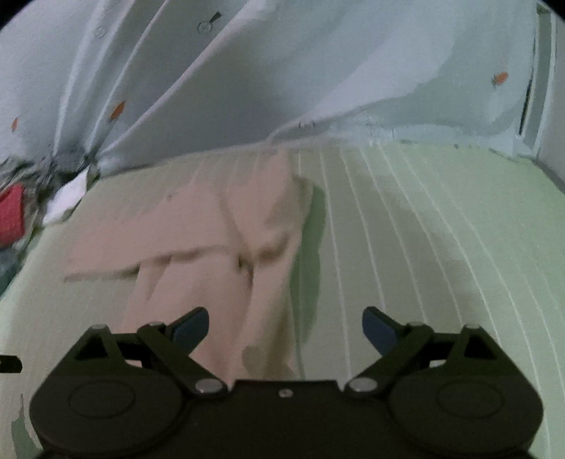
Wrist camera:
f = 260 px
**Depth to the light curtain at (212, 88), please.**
39.8 centimeters

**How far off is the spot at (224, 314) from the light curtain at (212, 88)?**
39.3 centimeters

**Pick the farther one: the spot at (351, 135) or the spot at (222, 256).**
the spot at (351, 135)

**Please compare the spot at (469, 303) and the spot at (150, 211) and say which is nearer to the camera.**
the spot at (469, 303)

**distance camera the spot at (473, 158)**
40.4 centimeters

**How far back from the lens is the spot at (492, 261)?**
23.3 centimeters

